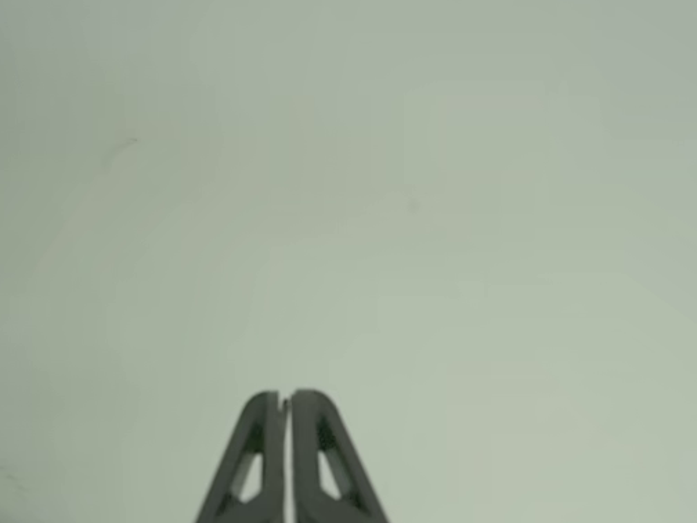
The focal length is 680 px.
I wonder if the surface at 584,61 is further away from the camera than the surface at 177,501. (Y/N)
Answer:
N.
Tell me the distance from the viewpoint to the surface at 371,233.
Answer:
23.7 inches.
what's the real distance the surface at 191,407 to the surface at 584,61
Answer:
18.1 inches.
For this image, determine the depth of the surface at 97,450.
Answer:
26.4 inches.
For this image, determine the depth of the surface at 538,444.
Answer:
28.1 inches.
